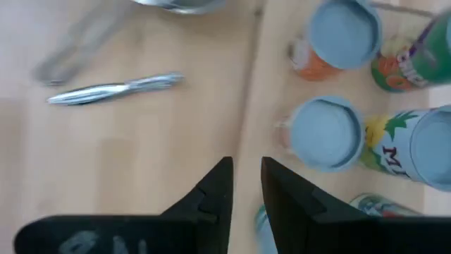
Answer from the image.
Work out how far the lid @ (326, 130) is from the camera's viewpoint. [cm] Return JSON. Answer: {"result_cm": 19}
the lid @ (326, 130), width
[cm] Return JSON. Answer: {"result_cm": 6}
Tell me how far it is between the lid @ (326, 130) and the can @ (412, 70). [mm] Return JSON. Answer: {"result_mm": 95}
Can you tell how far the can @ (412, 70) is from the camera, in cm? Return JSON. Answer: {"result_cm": 20}
